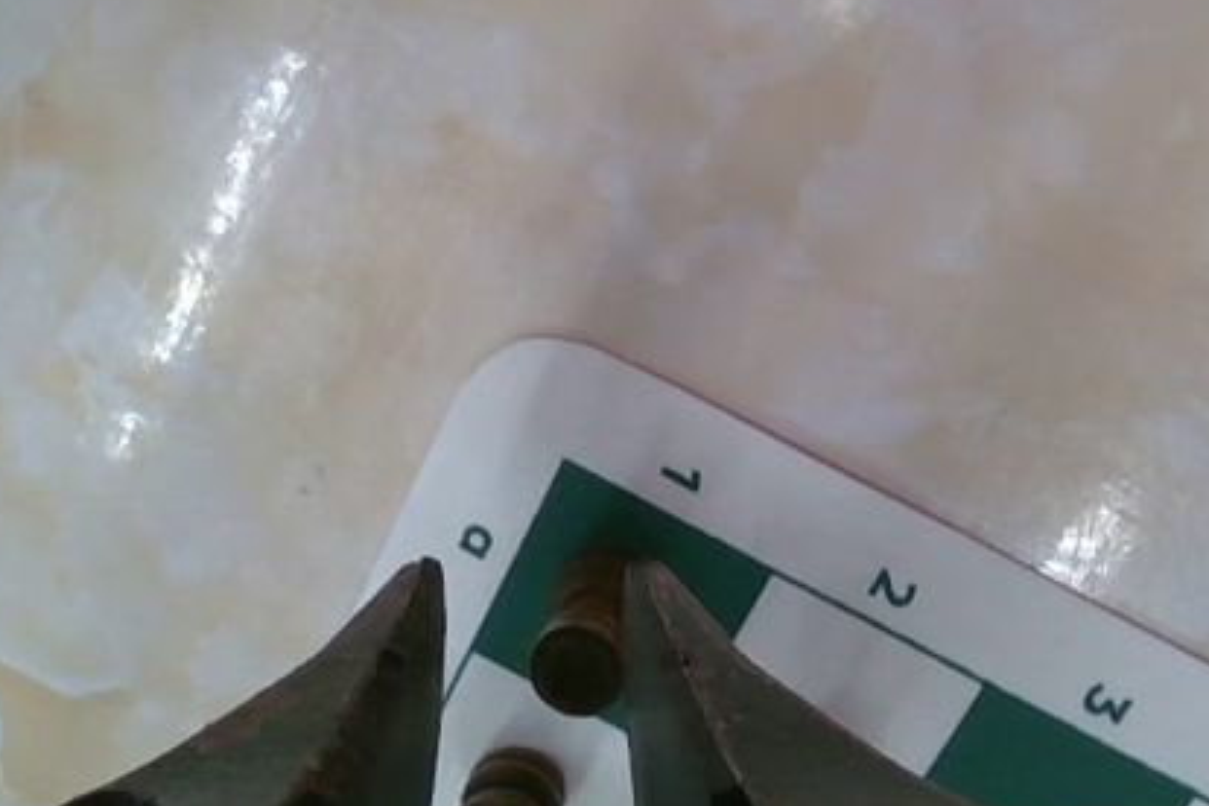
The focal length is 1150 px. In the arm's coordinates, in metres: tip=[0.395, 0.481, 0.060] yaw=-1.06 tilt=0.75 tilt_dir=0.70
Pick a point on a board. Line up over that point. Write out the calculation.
Board: at (798, 512)
Where the gripper would land: (574, 525)
Gap right in the picture: about 0.035 m
Gap up in the picture: about 0.003 m
Picture right, in the arm's axes = (cos(yaw), sin(yaw)) = (cos(-1.06), sin(-1.06)) = (0.489, -0.872)
Picture up, in the arm's axes = (-sin(yaw), cos(yaw)) = (0.872, 0.489)
Move = gap right * picture right + gap up * picture up = 0.035 * (0.489, -0.872) + 0.003 * (0.872, 0.489) = (0.020, -0.029) m
Target = tip + move = (0.395, 0.481) + (0.020, -0.029) = (0.415, 0.452) m
Length of the move = sqrt(0.020^2 + (-0.029)^2) = 0.035 m
Already lined up (within 0.02 m)? 0.035 >= 0.02, so no
